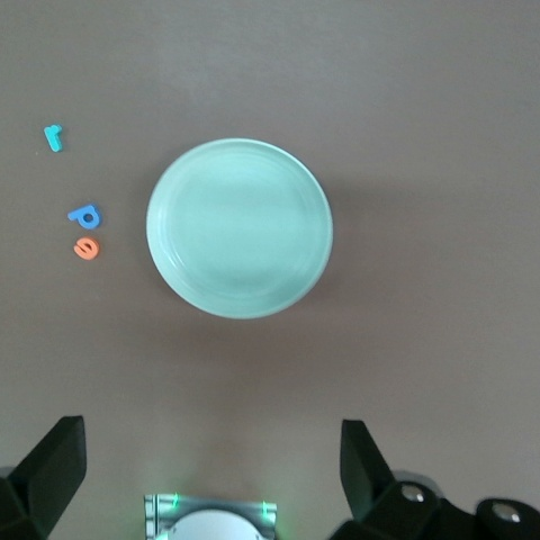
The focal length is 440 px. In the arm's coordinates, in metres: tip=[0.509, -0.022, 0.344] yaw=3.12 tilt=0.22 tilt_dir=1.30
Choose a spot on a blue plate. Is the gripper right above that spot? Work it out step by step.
Blue plate: at (241, 222)
Spot straight below the gripper: (250, 225)
Offset right in the picture ≈ -0.010 m
Offset up in the picture ≈ 0.004 m
Picture right, in the arm's axes = (cos(yaw), sin(yaw)) = (cos(3.12), sin(3.12)) = (-1.000, 0.022)
Picture up, in the arm's axes = (-sin(yaw), cos(yaw)) = (-0.022, -1.000)
Move = offset right · picture right + offset up · picture up = -0.010 · (-1.000, 0.022) + 0.004 · (-0.022, -1.000) = (0.010, -0.004) m
Goal = tip + move = (0.509, -0.022) + (0.010, -0.004) = (0.519, -0.026) m
Distance to move = √(0.010² + (-0.004)²) = 0.011 m
Lined up (within 0.02 m)? 0.011 < 0.02, so yes
